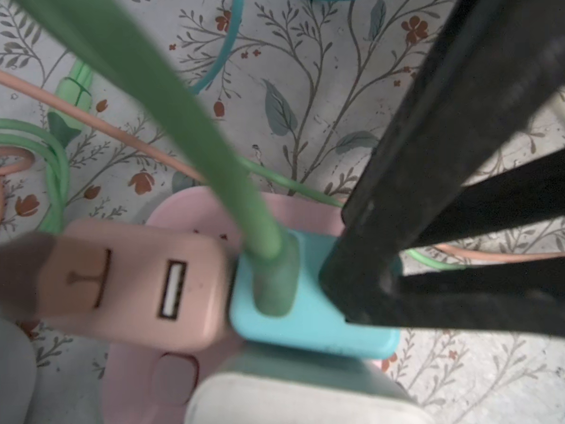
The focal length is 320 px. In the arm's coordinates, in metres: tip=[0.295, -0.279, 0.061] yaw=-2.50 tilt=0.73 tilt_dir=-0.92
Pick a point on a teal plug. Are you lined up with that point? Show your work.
Teal plug: pixel (314, 327)
Spot straight below the gripper: (301, 373)
Offset right in the image ~ 0.003 m
Offset up in the image ~ 0.021 m
Image right, in the arm's axes = (cos(yaw), sin(yaw)) = (cos(-2.50), sin(-2.50)) = (-0.801, -0.598)
Image up, in the arm's axes = (-sin(yaw), cos(yaw)) = (0.598, -0.801)
Move = offset right * image right + offset up * image up = 0.003 * (-0.801, -0.598) + 0.021 * (0.598, -0.801) = (0.010, -0.019) m
New position = tip + move = (0.295, -0.279) + (0.010, -0.019) = (0.305, -0.298) m
Distance to move = sqrt(0.010**2 + (-0.019)**2) = 0.021 m
Lined up (within 0.02 m)? 0.021 >= 0.02, so no
